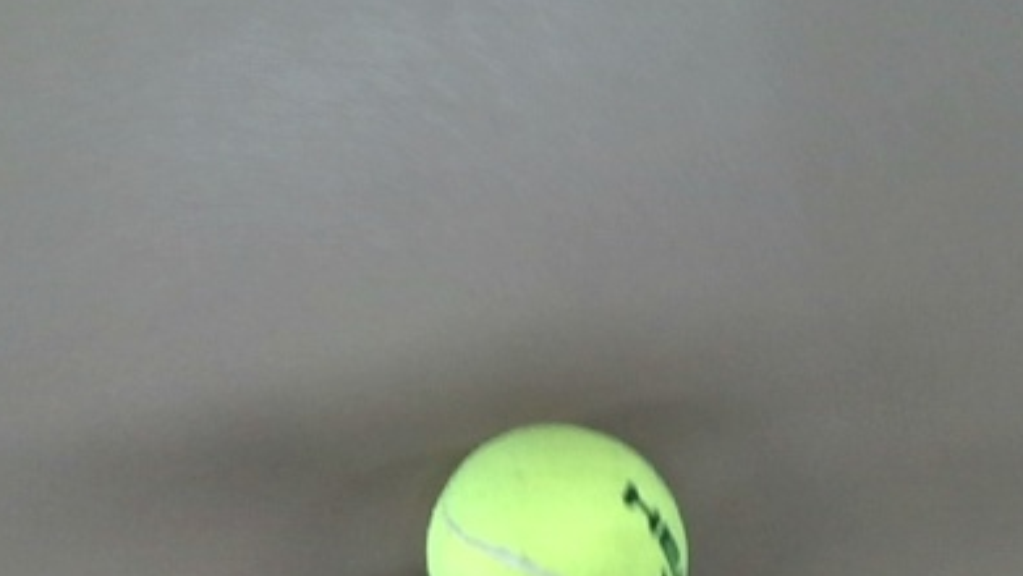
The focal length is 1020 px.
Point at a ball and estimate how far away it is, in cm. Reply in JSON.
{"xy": [561, 558], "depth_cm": 24.0}
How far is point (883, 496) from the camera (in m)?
0.287
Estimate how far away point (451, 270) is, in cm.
28.0
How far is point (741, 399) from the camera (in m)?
0.283
